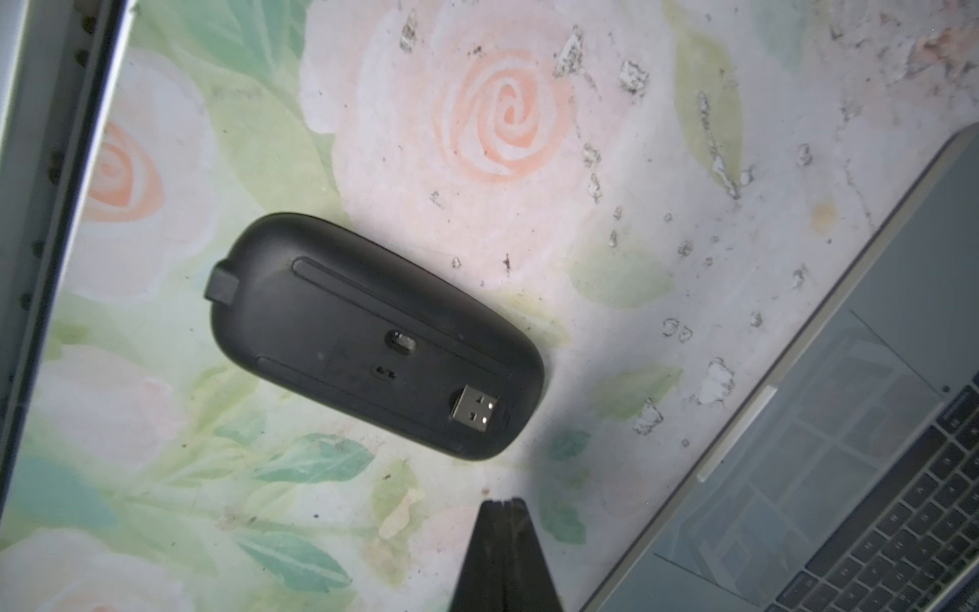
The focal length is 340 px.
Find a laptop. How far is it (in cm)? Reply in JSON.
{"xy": [848, 476], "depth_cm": 17.5}
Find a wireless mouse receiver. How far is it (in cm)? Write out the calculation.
Position in the image: (474, 408)
Endpoints: (456, 400), (491, 416)
Apparent size = √((491 - 456)² + (416 - 400)²) = 38 px
True size ≈ 1.5 cm
Distance from the camera = focal length × true size / apparent size = 340 × 1.5 / 38 = 13.4 cm
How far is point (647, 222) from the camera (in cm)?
13.9
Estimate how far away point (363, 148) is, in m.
0.121
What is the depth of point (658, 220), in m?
0.139
